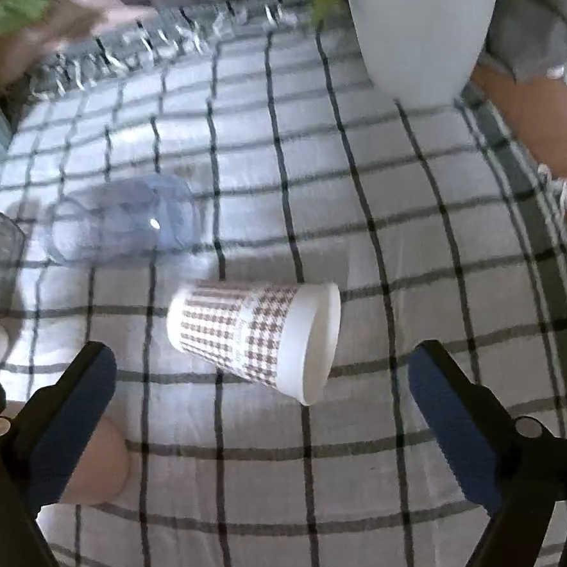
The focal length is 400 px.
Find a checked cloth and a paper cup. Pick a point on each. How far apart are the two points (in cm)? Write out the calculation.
Checked cloth: pixel (261, 511), depth ~ 20.3 cm
Paper cup: pixel (272, 334), depth ~ 19.7 cm
Offset across the image ~ 12.2 cm
Depth offset = 20.3 - 19.7 = 0.6 cm
Straight-line distance = sqrt(offset across the image**2 + depth offset**2) = sqrt(12.2**2 + 0.6**2) = 12.2 cm
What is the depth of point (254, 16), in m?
0.427
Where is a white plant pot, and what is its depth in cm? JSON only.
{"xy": [421, 16], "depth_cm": 24.8}
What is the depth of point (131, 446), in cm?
23.9
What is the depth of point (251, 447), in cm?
22.6
